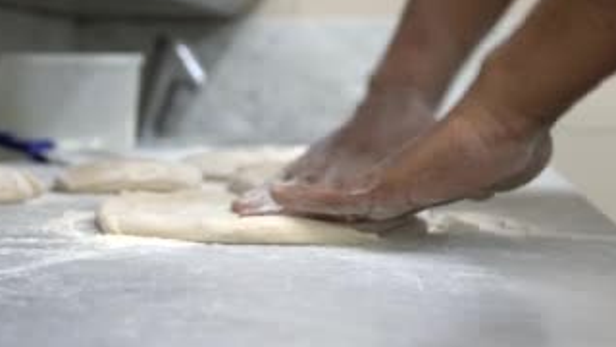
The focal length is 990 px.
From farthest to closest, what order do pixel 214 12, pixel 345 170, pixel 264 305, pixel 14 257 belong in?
pixel 214 12 > pixel 345 170 > pixel 14 257 > pixel 264 305

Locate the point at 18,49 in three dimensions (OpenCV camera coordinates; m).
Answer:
(-0.57, -0.24, 1.93)

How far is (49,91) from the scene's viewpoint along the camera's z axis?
63.8 inches

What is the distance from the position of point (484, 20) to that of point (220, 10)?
86 centimetres

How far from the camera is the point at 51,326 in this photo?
1.66 feet

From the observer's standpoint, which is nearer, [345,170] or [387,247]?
[387,247]

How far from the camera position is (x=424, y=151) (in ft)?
2.38

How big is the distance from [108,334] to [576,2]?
0.36 m

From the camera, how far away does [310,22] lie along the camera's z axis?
79.6 inches

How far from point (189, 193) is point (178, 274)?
371mm

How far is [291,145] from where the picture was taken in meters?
1.73

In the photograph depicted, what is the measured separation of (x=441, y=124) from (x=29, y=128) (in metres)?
1.05

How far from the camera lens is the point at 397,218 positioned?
78 cm

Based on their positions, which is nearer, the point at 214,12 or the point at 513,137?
the point at 513,137

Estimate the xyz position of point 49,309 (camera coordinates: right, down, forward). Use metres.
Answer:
(-0.14, 0.07, 0.54)

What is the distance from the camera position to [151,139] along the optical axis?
1.92 meters

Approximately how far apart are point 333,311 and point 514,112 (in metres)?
0.24

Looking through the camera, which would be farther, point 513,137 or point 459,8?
point 459,8

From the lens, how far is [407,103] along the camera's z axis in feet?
3.42

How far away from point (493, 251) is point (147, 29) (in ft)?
4.82

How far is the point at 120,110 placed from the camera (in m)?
1.67

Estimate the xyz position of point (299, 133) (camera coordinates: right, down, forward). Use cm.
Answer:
(-2, -8, 198)

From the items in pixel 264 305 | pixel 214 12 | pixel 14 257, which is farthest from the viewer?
pixel 214 12
